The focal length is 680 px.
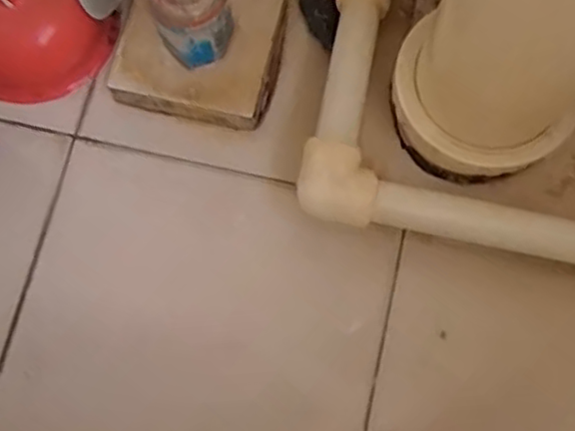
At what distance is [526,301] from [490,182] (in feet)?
0.32

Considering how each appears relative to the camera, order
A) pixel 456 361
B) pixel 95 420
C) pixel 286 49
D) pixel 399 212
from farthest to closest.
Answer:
pixel 95 420 > pixel 286 49 > pixel 456 361 > pixel 399 212

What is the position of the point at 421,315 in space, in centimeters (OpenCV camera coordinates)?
(10.9, 8.2, 56.4)

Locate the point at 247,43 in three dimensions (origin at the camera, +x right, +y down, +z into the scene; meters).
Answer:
(-0.037, -0.155, 0.610)

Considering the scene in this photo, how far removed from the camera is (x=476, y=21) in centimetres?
39.8

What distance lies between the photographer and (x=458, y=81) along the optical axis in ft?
1.47

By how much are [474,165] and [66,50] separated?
14.26 inches

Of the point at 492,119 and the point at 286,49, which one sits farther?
the point at 286,49

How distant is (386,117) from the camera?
0.56 metres

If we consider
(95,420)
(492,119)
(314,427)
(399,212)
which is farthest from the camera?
(314,427)

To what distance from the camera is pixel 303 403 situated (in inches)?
31.68

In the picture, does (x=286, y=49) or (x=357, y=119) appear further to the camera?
(x=286, y=49)

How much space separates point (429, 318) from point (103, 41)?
375 mm

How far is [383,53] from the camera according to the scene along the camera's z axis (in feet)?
1.86

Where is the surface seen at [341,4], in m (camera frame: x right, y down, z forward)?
(0.044, -0.172, 0.553)

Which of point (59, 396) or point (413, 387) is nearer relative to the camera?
point (413, 387)

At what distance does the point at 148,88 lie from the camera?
0.58 m

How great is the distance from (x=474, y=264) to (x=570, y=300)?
7.5cm

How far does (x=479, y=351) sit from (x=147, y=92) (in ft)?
1.14

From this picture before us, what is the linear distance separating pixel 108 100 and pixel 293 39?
0.18 m

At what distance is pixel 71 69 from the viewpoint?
0.60 m

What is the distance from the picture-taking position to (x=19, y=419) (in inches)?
25.85

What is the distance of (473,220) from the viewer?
19.99 inches
